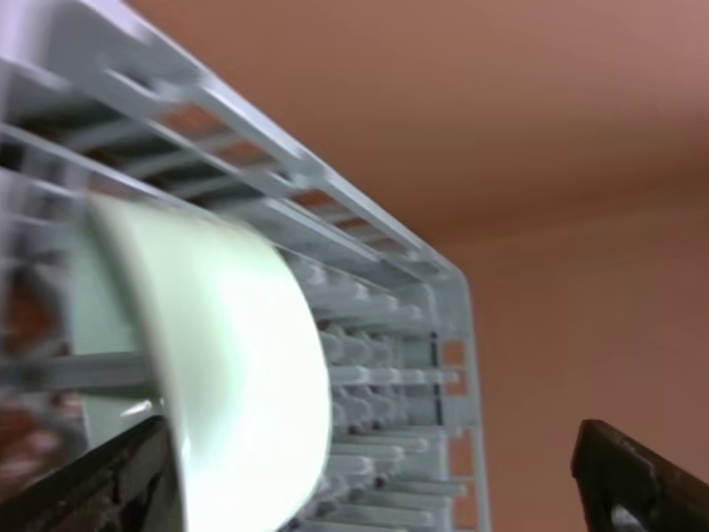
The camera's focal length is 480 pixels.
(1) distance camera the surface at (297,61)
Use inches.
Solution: 12.6 inches
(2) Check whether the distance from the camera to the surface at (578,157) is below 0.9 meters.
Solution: yes
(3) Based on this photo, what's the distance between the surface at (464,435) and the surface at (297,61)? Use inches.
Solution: 15.8 inches
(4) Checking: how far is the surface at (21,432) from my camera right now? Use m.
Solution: 0.195 meters
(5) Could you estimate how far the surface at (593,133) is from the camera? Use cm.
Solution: 44.5 centimeters
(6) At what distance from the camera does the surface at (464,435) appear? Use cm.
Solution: 50.8 centimeters
